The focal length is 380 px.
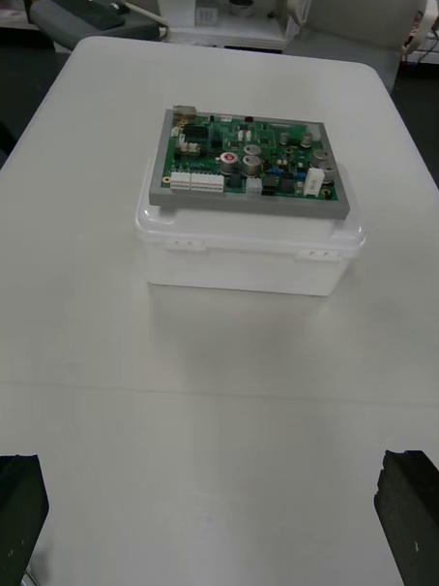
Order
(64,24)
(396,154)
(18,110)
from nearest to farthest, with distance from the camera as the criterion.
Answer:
(396,154) → (64,24) → (18,110)

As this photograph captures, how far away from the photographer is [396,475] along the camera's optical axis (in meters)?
0.10

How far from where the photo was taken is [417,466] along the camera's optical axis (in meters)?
0.09

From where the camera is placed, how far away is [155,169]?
1.236 ft

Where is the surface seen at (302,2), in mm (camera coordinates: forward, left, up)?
(1628, -359, 1260)

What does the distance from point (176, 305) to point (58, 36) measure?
5.443ft

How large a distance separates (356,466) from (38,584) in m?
0.29

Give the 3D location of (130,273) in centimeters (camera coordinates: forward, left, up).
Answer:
(48.4, 11.4, 2.5)

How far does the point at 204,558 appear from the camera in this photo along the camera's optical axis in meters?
0.31

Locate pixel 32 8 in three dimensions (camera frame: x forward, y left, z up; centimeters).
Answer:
(162.5, 80.6, 122.8)

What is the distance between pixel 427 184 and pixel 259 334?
45.8 centimetres

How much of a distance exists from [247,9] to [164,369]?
2764 millimetres

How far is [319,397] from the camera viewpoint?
404 mm

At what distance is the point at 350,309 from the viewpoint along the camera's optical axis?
0.48 metres

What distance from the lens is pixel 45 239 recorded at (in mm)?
507

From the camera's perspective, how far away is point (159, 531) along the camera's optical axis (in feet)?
1.04

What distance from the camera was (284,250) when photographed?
0.40 metres

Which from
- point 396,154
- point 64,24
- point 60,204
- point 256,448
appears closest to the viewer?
point 256,448

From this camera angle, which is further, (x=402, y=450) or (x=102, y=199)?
(x=102, y=199)

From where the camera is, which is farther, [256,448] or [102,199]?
[102,199]

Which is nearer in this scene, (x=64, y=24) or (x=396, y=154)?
(x=396, y=154)

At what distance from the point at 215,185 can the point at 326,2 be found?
1698 mm

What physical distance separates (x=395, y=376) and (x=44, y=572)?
1.257ft
